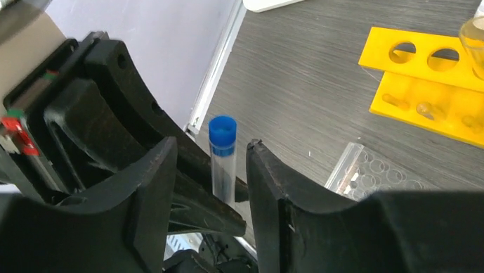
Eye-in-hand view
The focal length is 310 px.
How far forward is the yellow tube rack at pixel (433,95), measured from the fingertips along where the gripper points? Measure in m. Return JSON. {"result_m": 0.129}
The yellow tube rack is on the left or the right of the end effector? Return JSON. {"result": "right"}
